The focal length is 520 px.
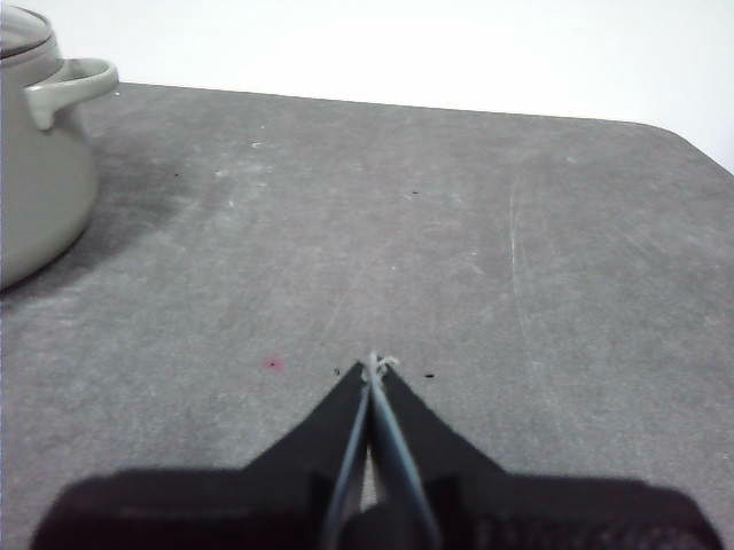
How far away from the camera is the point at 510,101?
28.30 inches

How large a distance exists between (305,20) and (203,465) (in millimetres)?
598

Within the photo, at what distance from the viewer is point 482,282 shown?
1.245 feet

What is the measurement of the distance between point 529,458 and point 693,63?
0.653 m

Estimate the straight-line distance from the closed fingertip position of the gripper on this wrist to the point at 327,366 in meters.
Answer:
0.168

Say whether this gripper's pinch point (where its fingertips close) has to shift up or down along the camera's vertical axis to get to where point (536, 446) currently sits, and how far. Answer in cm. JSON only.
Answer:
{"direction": "down", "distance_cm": 6.1}

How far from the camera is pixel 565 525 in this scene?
5.3cm

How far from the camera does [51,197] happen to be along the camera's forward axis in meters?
0.317

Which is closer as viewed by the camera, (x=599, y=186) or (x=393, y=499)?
(x=393, y=499)

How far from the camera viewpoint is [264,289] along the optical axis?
1.153 feet

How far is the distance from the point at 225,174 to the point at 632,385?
15.17 inches

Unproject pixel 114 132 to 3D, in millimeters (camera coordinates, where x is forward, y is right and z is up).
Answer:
(560, -283, 152)

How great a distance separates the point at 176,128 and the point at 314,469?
580mm

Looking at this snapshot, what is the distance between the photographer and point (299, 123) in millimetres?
634

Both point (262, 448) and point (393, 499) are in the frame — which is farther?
point (262, 448)

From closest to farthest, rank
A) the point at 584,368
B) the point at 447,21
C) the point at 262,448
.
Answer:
the point at 262,448, the point at 584,368, the point at 447,21

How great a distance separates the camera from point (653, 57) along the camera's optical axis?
26.61 inches

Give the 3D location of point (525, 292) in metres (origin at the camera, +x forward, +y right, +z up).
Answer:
(0.372, 0.108, -0.014)

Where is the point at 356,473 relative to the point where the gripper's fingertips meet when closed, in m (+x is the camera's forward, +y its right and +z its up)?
(-0.035, -0.004, -0.012)

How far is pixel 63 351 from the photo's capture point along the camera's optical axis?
0.289 metres

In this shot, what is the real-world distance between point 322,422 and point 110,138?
551 millimetres

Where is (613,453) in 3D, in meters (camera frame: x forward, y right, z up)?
(0.263, 0.120, -0.091)

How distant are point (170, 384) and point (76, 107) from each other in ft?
0.637

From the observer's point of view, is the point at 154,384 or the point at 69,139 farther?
the point at 69,139

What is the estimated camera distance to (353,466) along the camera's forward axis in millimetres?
95

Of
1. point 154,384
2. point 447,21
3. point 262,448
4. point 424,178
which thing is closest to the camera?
point 262,448

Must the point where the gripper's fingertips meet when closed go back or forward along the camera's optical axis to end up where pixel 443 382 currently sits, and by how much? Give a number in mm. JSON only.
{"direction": "forward", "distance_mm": 160}
